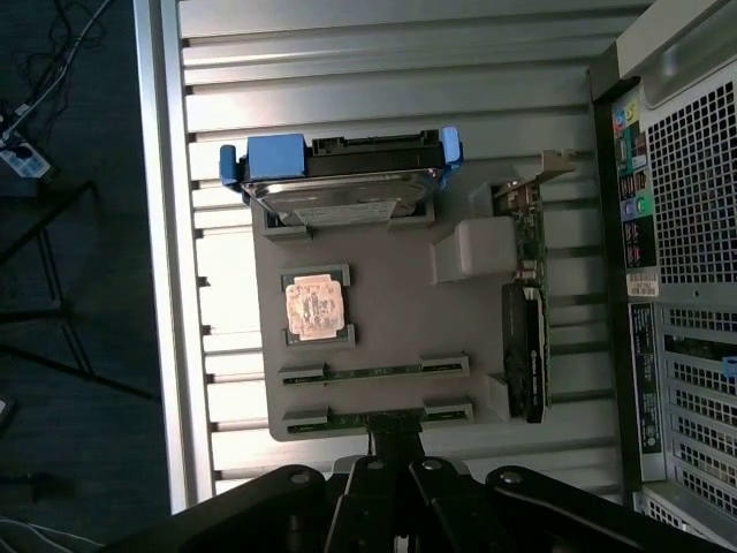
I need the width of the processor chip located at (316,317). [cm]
4.3 cm
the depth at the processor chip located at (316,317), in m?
0.350 m
